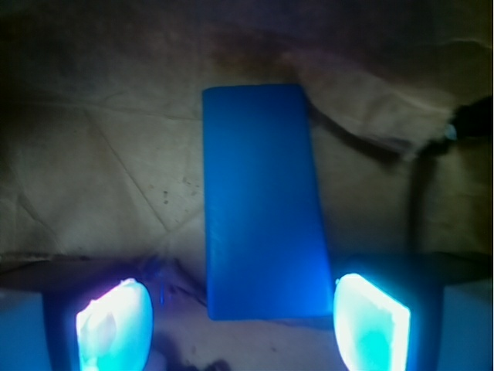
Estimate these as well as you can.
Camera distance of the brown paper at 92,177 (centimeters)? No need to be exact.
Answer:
8 centimeters
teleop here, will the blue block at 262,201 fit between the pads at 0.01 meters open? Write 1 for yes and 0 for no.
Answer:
0
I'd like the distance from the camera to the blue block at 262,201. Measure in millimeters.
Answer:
64 millimeters
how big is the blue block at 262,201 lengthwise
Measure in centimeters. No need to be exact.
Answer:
6 centimeters
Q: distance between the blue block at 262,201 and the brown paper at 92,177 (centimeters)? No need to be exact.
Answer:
5 centimeters
